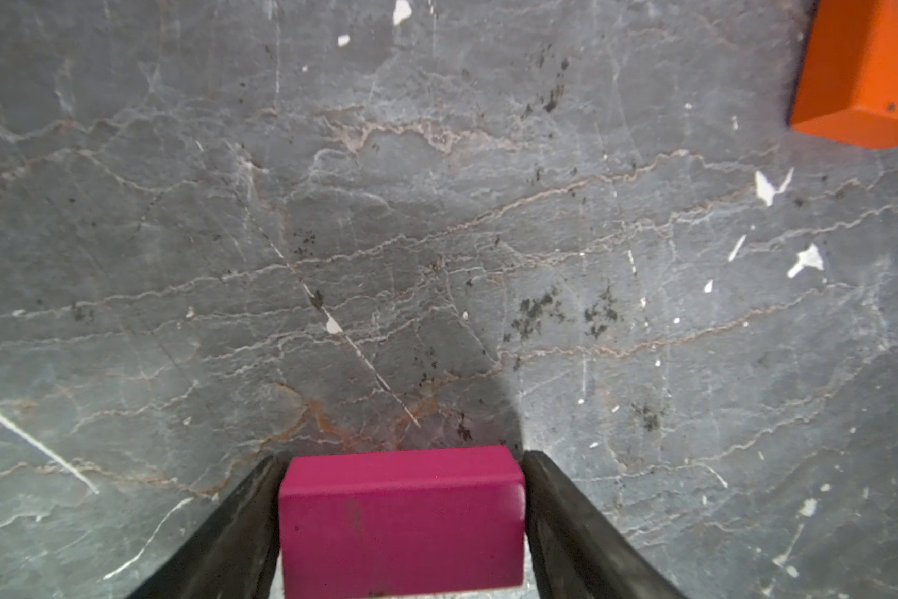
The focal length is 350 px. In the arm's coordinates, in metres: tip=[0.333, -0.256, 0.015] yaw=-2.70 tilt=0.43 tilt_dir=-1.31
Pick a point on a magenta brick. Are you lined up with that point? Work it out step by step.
Magenta brick: pixel (402, 525)
Where the gripper would land: (402, 481)
Error right in the picture ≈ -0.002 m
Error up in the picture ≈ -0.004 m
Picture right, in the arm's axes = (cos(yaw), sin(yaw)) = (cos(-2.70), sin(-2.70)) = (-0.904, -0.427)
Picture up, in the arm's axes = (-sin(yaw), cos(yaw)) = (0.427, -0.904)
Move = error right × picture right + error up × picture up = -0.002 × (-0.904, -0.427) + (-0.004) × (0.427, -0.904) = (0.000, 0.004) m
Target = tip + move = (0.333, -0.256) + (0.000, 0.004) = (0.333, -0.252) m
Distance to move = √(0.000² + 0.004²) = 0.004 m
Lined up (within 0.02 m)? 0.004 < 0.02, so yes
